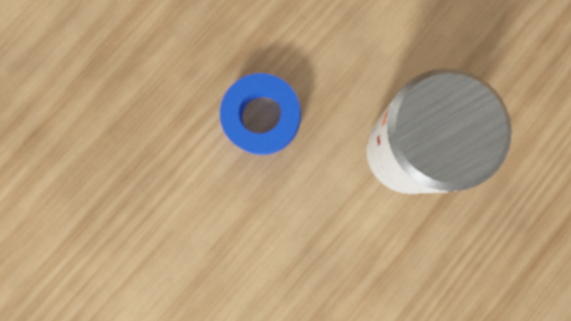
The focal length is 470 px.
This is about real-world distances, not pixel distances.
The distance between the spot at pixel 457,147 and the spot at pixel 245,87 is 17.3 cm.
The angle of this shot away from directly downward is 6 degrees.
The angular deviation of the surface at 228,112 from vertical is 90 degrees.
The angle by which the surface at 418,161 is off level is 1 degree.
